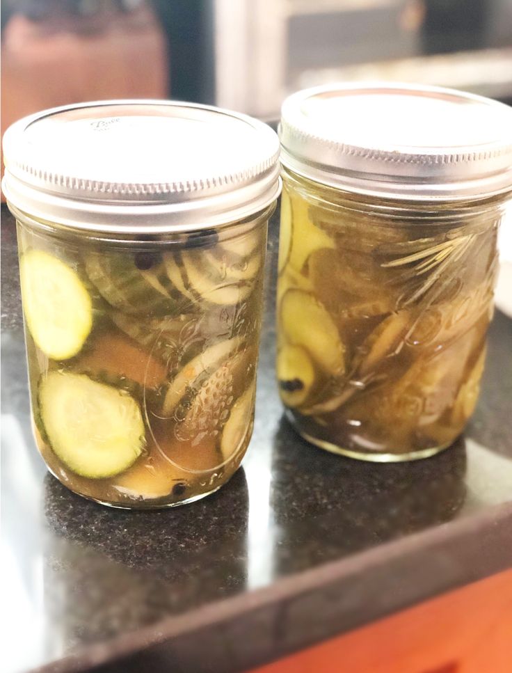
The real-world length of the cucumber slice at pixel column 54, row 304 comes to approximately 3.5 cm.
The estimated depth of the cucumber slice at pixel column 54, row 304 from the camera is 37.1 cm.
